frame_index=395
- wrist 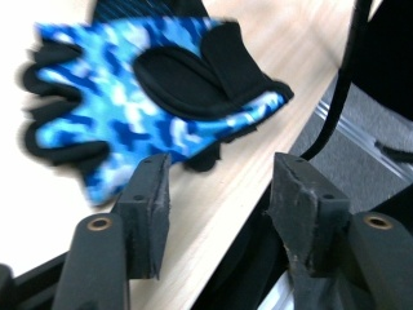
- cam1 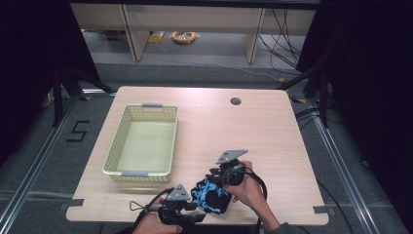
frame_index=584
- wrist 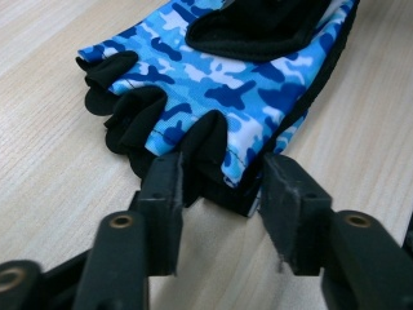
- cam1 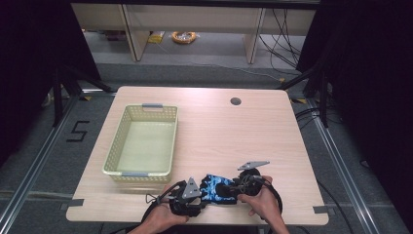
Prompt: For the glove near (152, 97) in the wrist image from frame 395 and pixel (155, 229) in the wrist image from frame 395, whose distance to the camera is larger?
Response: the glove near (152, 97) in the wrist image from frame 395

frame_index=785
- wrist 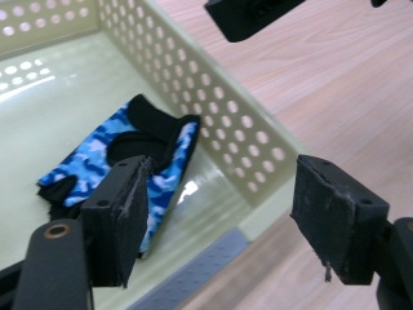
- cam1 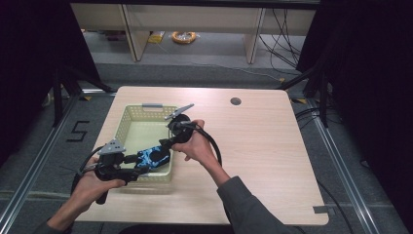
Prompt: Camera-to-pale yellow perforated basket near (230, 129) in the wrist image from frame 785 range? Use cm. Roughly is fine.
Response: 21 cm

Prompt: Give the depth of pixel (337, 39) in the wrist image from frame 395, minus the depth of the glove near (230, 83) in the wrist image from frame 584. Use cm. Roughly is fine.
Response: 14 cm

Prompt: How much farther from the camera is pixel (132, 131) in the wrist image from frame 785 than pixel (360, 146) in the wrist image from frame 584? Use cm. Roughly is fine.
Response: 10 cm

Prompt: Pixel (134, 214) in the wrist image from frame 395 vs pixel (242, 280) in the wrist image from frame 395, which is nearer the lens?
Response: pixel (134, 214) in the wrist image from frame 395

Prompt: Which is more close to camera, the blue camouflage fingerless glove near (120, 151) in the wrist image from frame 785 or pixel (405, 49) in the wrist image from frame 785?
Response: the blue camouflage fingerless glove near (120, 151) in the wrist image from frame 785

